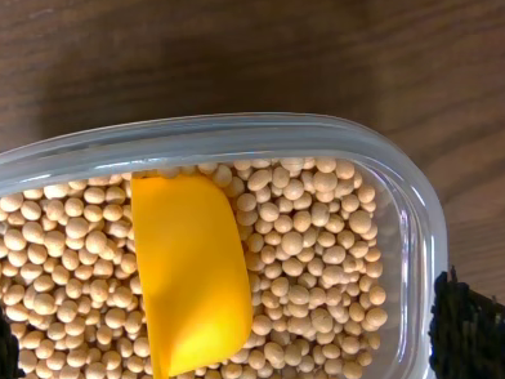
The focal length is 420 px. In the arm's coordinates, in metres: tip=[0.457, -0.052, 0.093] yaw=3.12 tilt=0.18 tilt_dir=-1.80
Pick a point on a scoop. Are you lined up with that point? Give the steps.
Scoop: at (188, 242)
Going straight down, the gripper lands at: (204, 263)
Error right in the picture ≈ -0.004 m
Error up in the picture ≈ 0.007 m
Picture right, in the arm's axes = (cos(yaw), sin(yaw)) = (cos(3.12), sin(3.12)) = (-1.000, 0.022)
Picture up, in the arm's axes = (-sin(yaw), cos(yaw)) = (-0.022, -1.000)
Move = error right * picture right + error up * picture up = -0.004 * (-1.000, 0.022) + 0.007 * (-0.022, -1.000) = (0.004, -0.007) m
Target = tip + move = (0.457, -0.052) + (0.004, -0.007) = (0.461, -0.059) m
Length of the move = sqrt(0.004^2 + (-0.007)^2) = 0.008 m
Lined up (within 0.02 m)? 0.008 < 0.02, so yes
